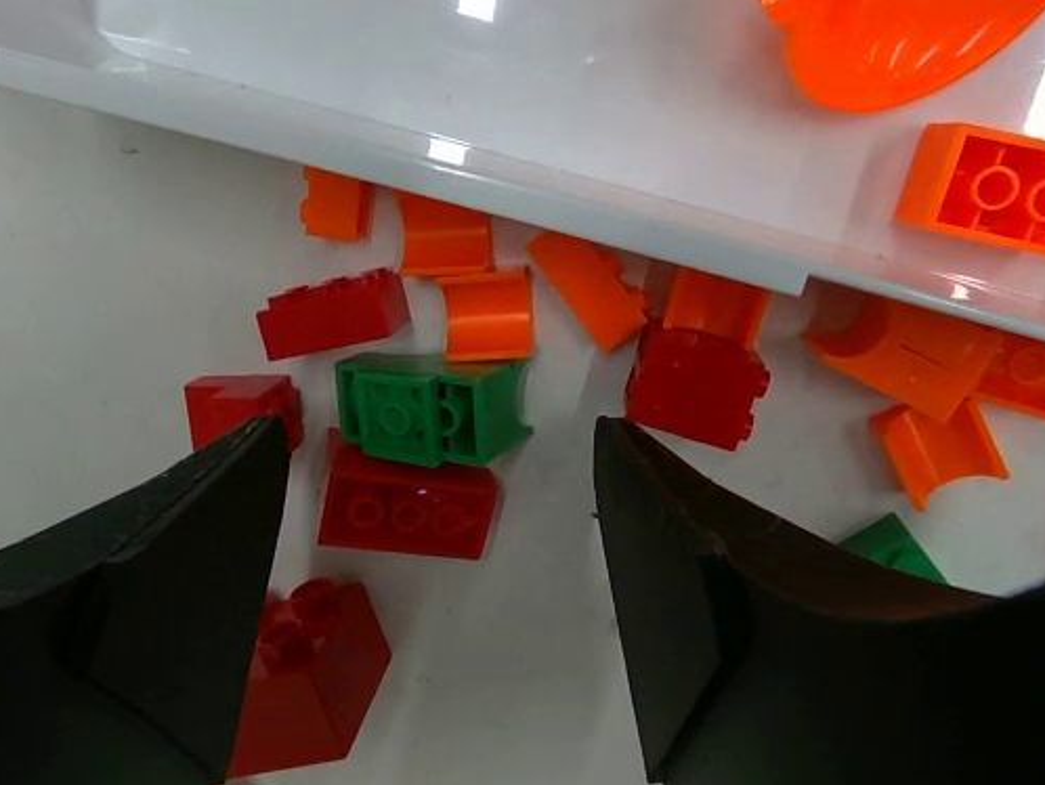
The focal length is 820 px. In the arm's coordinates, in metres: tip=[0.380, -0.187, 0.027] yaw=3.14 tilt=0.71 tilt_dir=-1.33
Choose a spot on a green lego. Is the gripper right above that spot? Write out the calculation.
Green lego: at (414, 408)
Spot straight below the gripper: (433, 434)
Error right in the image ≈ -0.002 m
Error up in the image ≈ 0.006 m
Image right, in the arm's axes = (cos(yaw), sin(yaw)) = (cos(3.14), sin(3.14)) = (-1.000, 0.002)
Image up, in the arm's axes = (-sin(yaw), cos(yaw)) = (-0.002, -1.000)
Move = error right · image right + error up · image up = -0.002 · (-1.000, 0.002) + 0.006 · (-0.002, -1.000) = (0.002, -0.006) m
Target = tip + move = (0.380, -0.187) + (0.002, -0.006) = (0.382, -0.193) m
Distance to move = √(0.002² + (-0.006)²) = 0.006 m
Lined up (within 0.02 m)? 0.006 < 0.02, so yes
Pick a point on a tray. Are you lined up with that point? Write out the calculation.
Tray: at (508, 24)
Spot straight below the gripper: (433, 434)
Error right in the image ≈ 0.013 m
Error up in the image ≈ 0.071 m
Image right, in the arm's axes = (cos(yaw), sin(yaw)) = (cos(3.14), sin(3.14)) = (-1.000, 0.002)
Image up, in the arm's axes = (-sin(yaw), cos(yaw)) = (-0.002, -1.000)
Move = error right · image right + error up · image up = 0.013 · (-1.000, 0.002) + 0.071 · (-0.002, -1.000) = (-0.013, -0.071) m
Target = tip + move = (0.380, -0.187) + (-0.013, -0.071) = (0.367, -0.258) m
Distance to move = √((-0.013)² + (-0.071)²) = 0.072 m
Lined up (within 0.02 m)? 0.072 ≥ 0.02, so no
